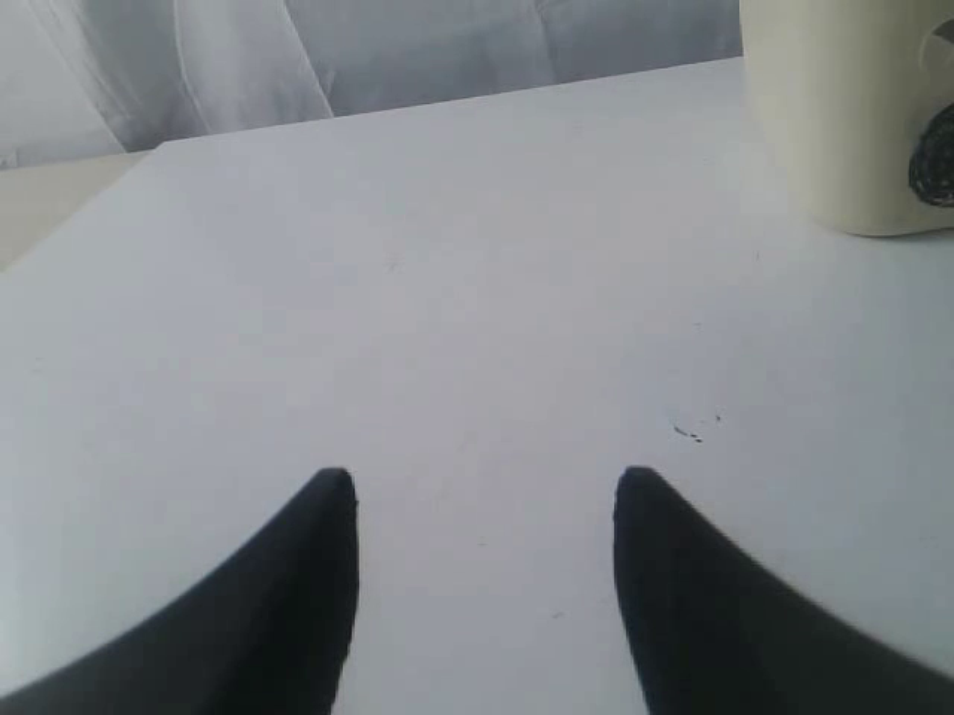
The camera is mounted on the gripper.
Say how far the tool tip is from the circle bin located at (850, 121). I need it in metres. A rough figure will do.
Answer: Around 0.32 m to the circle bin located at (850, 121).
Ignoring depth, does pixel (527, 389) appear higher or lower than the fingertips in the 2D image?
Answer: In the 2D image, pixel (527, 389) appears higher than the fingertips.
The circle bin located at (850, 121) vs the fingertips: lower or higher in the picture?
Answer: The circle bin located at (850, 121) is higher in the picture.
